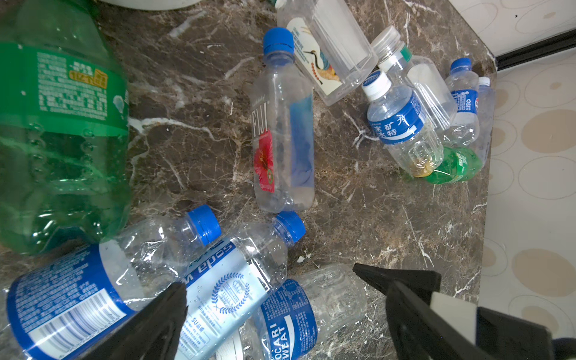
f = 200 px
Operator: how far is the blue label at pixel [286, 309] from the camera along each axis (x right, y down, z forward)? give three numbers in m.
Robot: (0.001, 0.111, 0.186)
